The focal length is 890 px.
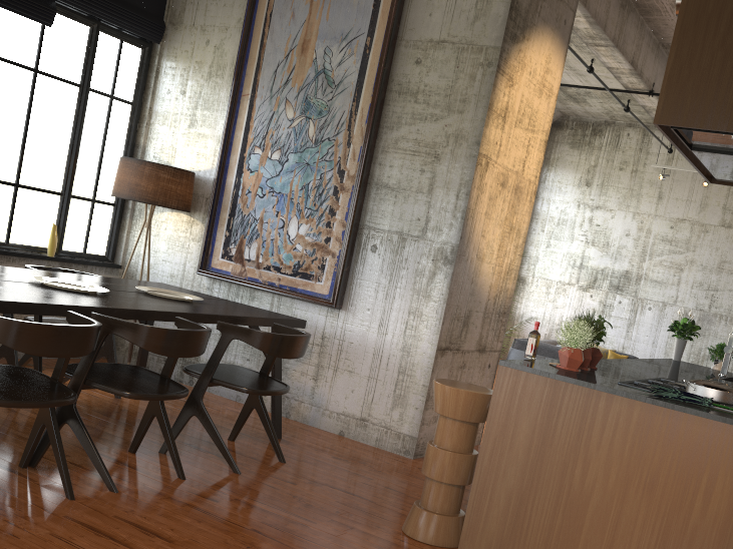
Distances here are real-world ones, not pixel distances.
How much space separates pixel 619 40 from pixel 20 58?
22.3ft

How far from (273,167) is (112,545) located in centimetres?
473

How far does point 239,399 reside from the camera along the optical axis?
8455 mm

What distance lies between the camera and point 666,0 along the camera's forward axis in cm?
1070

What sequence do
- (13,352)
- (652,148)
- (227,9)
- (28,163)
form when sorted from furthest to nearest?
1. (652,148)
2. (227,9)
3. (28,163)
4. (13,352)

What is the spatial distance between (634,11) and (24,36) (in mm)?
7146

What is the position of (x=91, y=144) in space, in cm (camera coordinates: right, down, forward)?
(-268, -126, 884)

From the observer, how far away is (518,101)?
26.0ft

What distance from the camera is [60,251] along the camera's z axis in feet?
28.5

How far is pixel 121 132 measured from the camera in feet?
30.0

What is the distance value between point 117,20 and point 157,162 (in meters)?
1.39

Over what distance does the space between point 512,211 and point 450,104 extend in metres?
1.29

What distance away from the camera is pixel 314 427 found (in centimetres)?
800

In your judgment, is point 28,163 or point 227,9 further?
point 227,9

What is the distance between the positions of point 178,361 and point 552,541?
214 inches

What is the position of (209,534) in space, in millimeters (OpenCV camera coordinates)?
(-845, 1394, 4694)

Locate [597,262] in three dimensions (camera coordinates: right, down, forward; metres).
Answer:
(4.71, -0.23, 18.12)

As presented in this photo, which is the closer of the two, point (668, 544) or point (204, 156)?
point (668, 544)

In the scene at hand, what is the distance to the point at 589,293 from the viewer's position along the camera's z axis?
18.1 metres

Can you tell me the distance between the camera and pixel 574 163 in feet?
60.8

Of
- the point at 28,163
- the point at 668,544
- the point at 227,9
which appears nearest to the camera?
the point at 668,544

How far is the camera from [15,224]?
27.1 feet

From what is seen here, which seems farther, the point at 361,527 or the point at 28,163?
the point at 28,163
